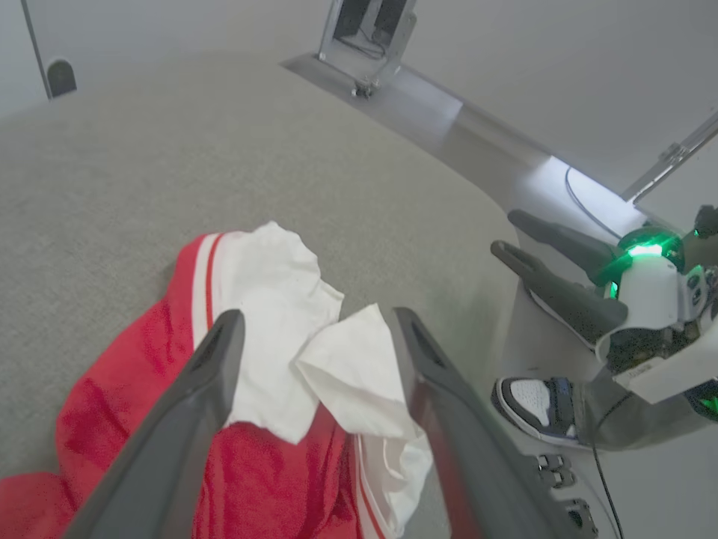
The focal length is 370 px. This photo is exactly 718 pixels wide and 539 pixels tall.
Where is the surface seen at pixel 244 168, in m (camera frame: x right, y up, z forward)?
(-0.119, 0.105, 0.369)

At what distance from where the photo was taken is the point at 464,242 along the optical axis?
43.9cm

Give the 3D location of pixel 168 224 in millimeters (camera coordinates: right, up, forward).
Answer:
(-158, 37, 289)

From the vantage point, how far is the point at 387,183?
0.452 metres

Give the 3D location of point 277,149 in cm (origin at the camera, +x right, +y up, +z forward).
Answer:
(-9.4, 13.8, 41.1)

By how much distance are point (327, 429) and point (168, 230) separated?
0.196m

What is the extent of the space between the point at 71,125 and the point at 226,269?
250 mm

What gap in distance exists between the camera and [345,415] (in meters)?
0.233

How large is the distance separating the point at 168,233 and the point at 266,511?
8.31 inches

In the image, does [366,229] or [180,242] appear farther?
[366,229]

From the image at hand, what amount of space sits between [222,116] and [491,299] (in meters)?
0.364

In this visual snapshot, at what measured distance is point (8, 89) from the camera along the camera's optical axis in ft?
1.269

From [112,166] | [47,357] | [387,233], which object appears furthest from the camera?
[387,233]

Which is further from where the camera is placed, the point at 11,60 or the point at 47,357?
the point at 11,60

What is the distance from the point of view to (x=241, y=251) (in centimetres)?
25.5

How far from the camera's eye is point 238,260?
0.251 meters

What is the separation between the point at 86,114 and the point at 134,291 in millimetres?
229

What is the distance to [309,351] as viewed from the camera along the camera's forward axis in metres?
0.241

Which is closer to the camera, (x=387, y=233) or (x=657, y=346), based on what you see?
(x=657, y=346)

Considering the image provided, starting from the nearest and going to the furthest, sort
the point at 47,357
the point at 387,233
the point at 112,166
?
the point at 47,357 < the point at 112,166 < the point at 387,233

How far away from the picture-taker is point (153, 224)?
28.5 cm

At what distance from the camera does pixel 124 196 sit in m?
0.292

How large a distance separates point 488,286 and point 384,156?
21.4 cm
